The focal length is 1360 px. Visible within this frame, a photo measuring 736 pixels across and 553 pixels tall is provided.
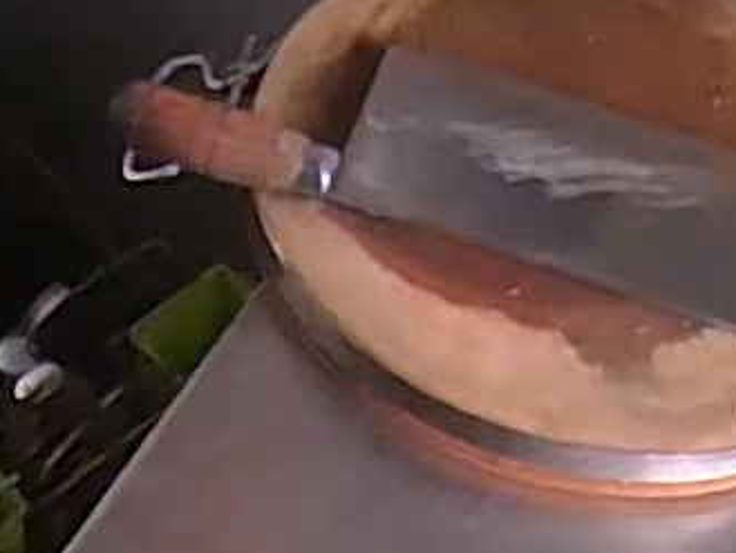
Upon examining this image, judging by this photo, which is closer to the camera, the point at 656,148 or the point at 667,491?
the point at 667,491

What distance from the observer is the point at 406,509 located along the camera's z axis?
579 mm

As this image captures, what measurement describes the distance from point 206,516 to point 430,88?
0.241m

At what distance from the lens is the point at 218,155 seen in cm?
61.9

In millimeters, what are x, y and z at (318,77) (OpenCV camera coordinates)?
(-25, -101, 689)

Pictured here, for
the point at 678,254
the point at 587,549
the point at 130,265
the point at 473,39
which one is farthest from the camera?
the point at 130,265

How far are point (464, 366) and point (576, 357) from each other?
2.01 inches

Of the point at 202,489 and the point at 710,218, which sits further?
the point at 710,218

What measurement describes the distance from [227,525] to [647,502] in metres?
0.180

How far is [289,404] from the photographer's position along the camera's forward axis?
603 millimetres

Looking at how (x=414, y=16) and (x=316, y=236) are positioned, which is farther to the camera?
(x=414, y=16)

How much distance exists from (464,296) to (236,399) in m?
0.111

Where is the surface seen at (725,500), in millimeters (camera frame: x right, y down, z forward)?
(154, 96, 600)

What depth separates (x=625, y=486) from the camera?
0.591 meters

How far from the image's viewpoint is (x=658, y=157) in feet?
2.204

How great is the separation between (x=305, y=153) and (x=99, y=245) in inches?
18.57

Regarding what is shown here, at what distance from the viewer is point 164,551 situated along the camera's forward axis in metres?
0.553

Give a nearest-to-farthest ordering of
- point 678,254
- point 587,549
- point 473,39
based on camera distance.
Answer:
point 587,549 → point 678,254 → point 473,39

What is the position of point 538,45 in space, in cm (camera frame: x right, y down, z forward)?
(9.1, -12.4, 73.2)

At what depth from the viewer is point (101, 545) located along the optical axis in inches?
21.51

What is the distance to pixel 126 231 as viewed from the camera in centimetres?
105.5

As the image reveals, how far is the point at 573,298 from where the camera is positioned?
61.7 cm

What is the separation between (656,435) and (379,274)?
0.137 metres
